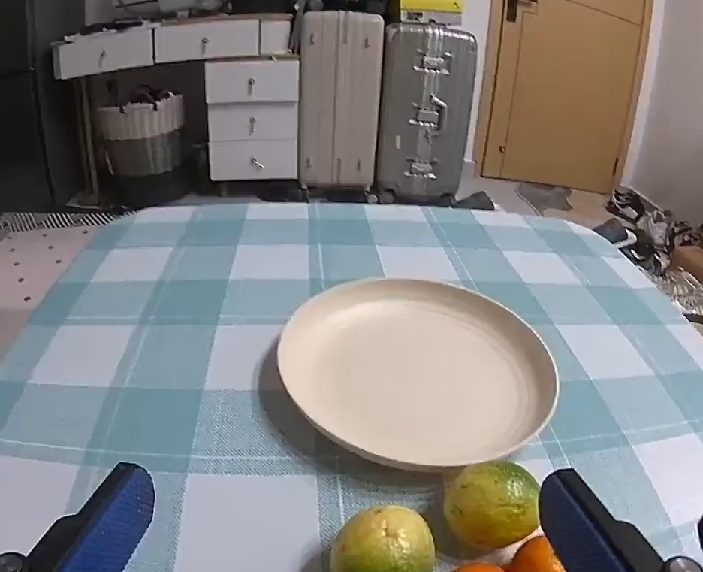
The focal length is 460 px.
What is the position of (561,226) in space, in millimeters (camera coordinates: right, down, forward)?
(349, -106, 715)

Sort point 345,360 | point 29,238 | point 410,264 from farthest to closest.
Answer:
point 29,238
point 410,264
point 345,360

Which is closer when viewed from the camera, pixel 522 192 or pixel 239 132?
pixel 239 132

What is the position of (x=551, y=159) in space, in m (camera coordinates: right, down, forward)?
(1.206, -0.789, 2.559)

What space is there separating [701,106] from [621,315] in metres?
2.338

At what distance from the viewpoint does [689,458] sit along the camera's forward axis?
0.303 meters

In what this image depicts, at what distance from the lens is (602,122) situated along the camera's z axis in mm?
2425

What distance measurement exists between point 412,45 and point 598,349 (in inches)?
65.94

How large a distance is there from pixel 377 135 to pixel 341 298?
1.654 metres

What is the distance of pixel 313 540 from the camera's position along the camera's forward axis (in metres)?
0.246

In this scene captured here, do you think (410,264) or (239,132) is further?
(239,132)

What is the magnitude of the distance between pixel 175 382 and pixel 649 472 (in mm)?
397

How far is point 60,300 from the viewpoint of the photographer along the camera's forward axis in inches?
17.45

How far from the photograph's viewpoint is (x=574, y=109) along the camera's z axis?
2.386 meters

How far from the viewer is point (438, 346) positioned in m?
0.409

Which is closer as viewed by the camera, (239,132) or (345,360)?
(345,360)

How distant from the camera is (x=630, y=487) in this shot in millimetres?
282

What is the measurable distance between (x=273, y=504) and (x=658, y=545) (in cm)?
27.6

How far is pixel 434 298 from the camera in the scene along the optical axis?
0.450 meters

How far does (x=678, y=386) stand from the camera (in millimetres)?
385

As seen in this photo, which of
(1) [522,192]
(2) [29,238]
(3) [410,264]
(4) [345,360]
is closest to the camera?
(4) [345,360]

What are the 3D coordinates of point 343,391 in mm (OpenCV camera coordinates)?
(-6, 82, 358)

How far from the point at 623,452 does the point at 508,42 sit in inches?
97.79
